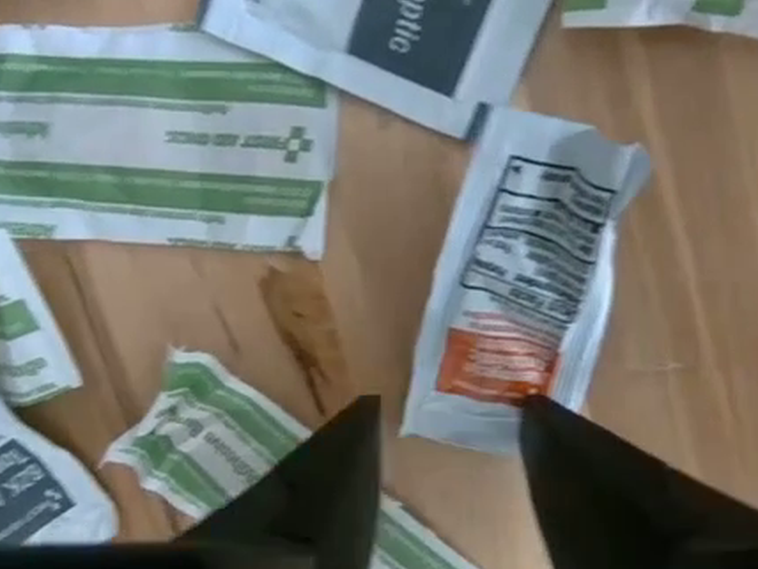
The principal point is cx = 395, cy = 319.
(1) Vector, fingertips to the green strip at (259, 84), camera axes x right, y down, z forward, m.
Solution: [-0.035, -0.057, -0.014]
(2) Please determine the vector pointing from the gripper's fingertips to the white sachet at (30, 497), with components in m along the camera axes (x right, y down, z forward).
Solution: [-0.088, 0.019, 0.009]
